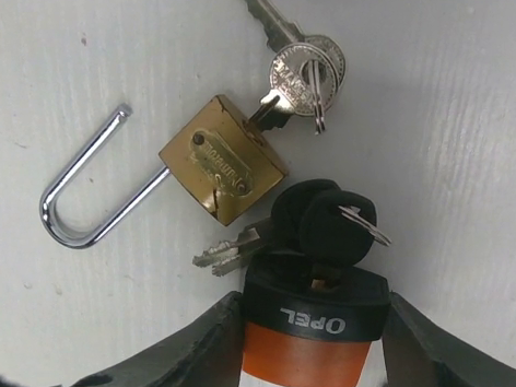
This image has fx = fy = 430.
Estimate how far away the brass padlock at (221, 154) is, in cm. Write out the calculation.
True size ≈ 2.9 cm
Edges: (189, 122), (261, 195)
Apparent size = √((261 − 189)² + (195 − 122)²) = 103 px
Depth = focal length × true size / apparent size = 430 × 2.9 / 103 = 12.1 cm
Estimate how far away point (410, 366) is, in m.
0.097
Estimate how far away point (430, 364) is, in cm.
8.4
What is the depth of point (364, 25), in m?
0.116
